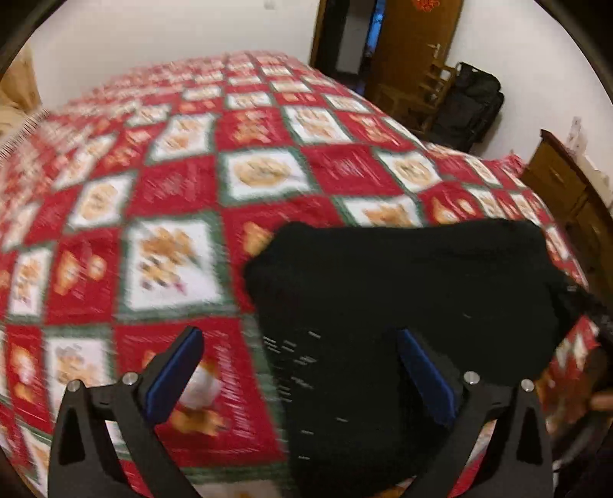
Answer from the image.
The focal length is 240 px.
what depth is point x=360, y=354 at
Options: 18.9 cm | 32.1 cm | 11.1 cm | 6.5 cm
11.1 cm

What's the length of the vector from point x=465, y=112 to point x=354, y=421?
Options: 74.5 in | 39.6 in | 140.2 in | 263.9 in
74.5 in

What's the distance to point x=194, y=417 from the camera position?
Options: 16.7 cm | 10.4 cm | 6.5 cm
10.4 cm

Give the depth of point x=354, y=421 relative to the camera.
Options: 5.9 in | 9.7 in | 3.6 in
3.6 in

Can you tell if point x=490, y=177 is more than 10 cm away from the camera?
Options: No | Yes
Yes

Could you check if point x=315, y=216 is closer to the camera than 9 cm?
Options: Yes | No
No

